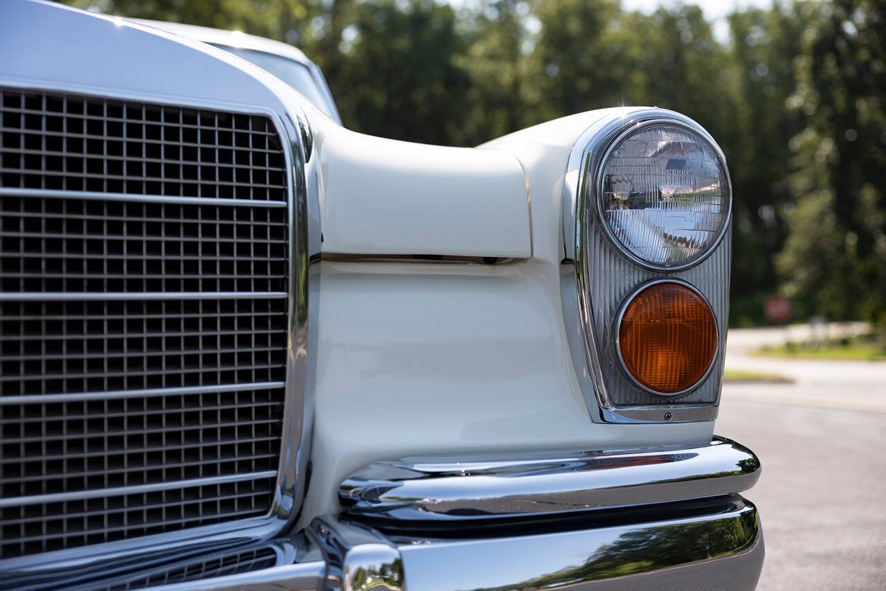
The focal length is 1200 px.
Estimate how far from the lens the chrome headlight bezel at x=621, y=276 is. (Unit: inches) 57.5 in
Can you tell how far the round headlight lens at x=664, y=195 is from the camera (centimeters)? 145.6 cm
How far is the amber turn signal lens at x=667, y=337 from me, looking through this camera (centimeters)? 146.1 cm
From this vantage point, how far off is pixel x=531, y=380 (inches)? 57.5 in
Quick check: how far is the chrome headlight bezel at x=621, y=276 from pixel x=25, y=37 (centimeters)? 72.6 cm
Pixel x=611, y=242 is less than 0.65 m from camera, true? no
